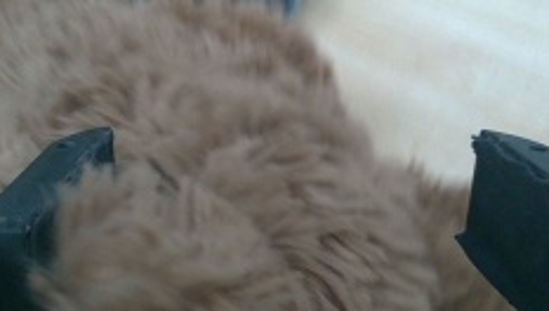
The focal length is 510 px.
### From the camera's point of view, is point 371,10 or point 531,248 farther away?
Point 371,10.

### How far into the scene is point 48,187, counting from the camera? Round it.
Around 8cm.

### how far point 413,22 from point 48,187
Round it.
Around 26cm.

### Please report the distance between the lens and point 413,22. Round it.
Around 30cm.

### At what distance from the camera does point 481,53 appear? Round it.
Around 28cm.

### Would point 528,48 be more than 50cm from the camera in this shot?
No.

